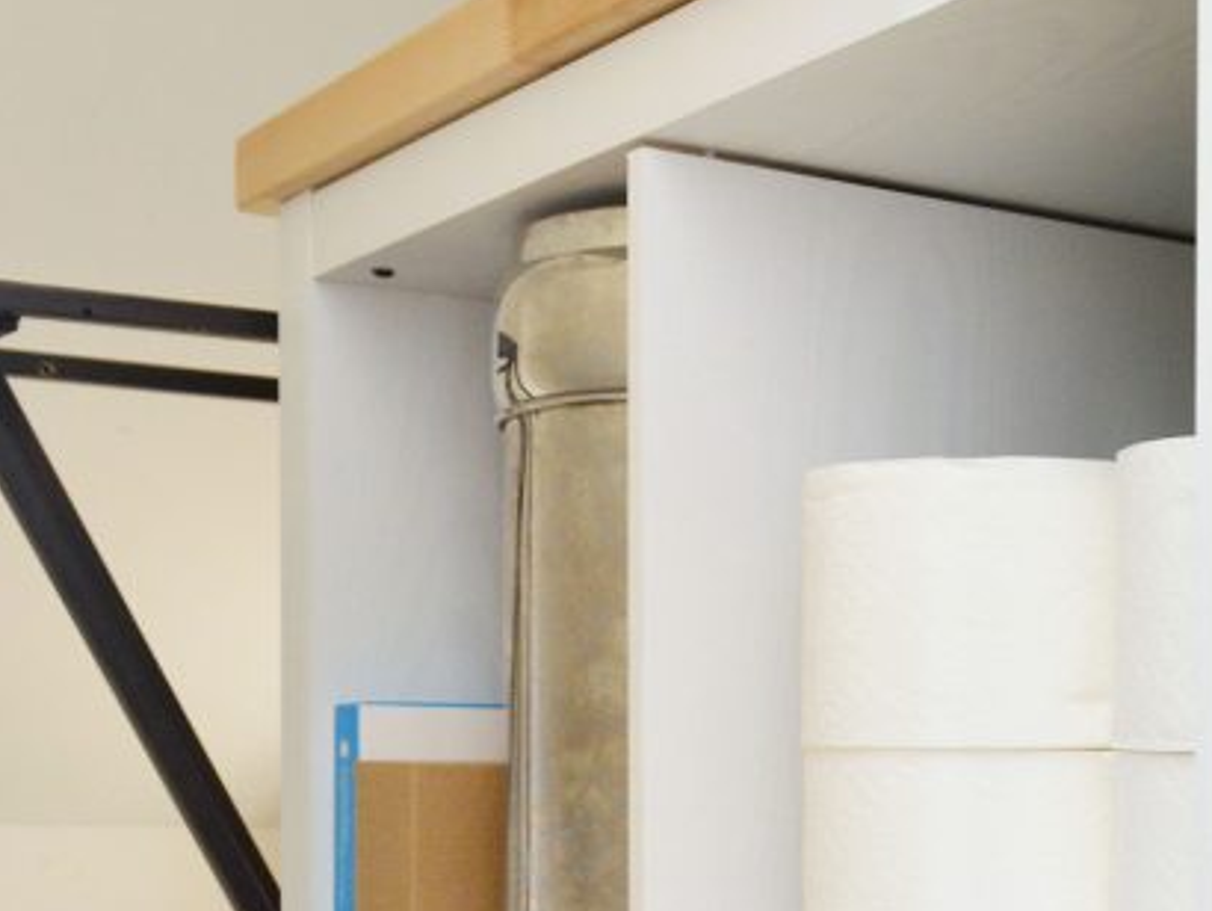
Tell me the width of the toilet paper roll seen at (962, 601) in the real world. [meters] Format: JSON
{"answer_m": 0.103}
